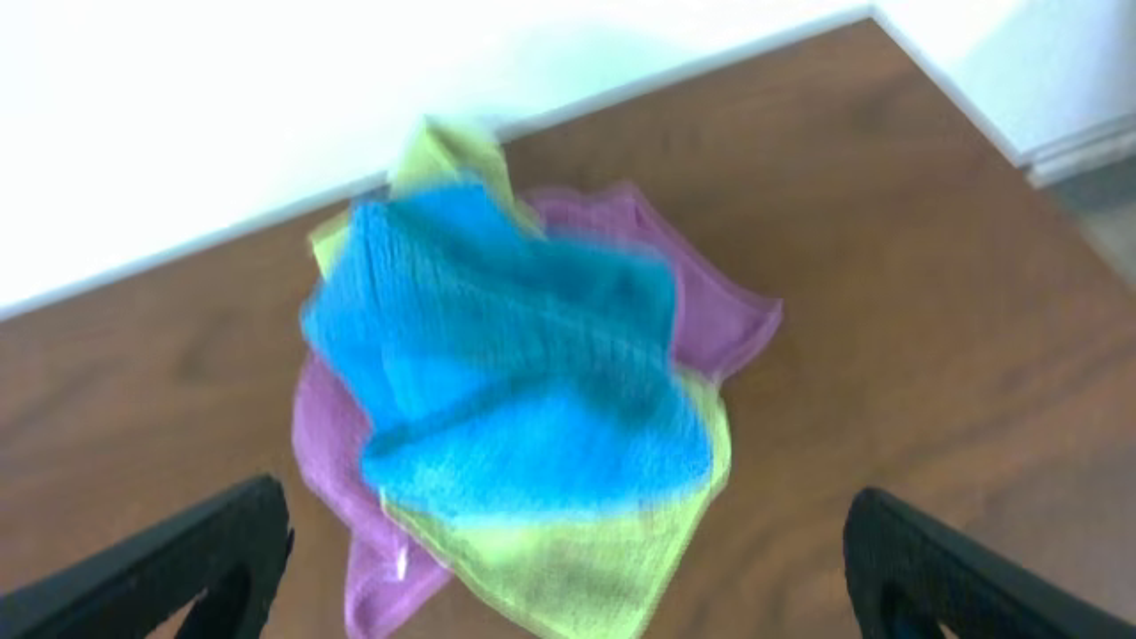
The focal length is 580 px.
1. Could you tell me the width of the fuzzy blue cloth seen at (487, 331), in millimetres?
My estimate is 153 mm.
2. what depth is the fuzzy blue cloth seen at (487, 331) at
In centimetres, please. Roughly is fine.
That's 22 cm.
